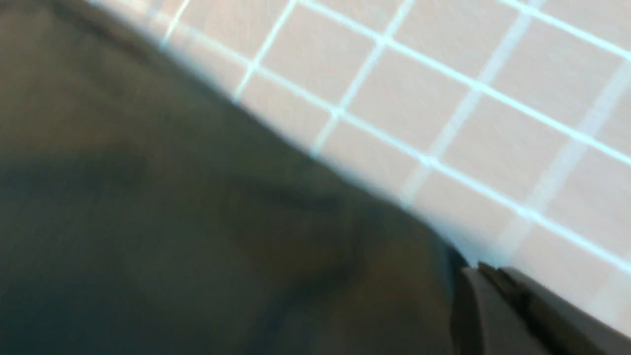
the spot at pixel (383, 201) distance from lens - 19.6 centimetres
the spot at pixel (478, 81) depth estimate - 19.2 centimetres
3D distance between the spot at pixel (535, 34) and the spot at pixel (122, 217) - 20.2 centimetres
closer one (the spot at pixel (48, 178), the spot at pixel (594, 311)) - the spot at pixel (594, 311)
